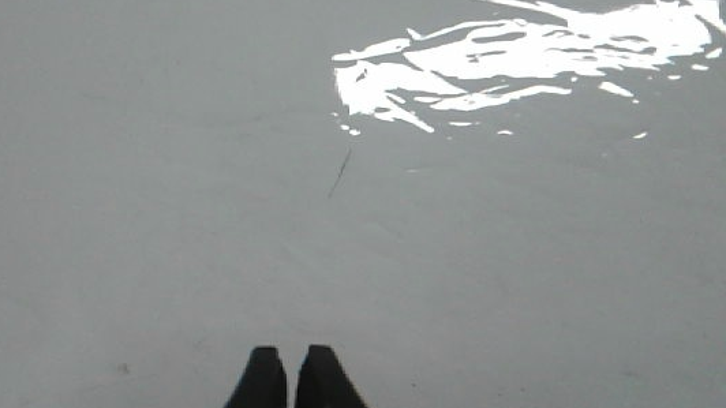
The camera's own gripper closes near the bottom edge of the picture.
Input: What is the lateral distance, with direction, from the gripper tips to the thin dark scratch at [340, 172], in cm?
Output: right by 1.6 centimetres
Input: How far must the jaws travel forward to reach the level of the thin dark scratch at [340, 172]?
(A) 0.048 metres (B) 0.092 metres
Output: (B)
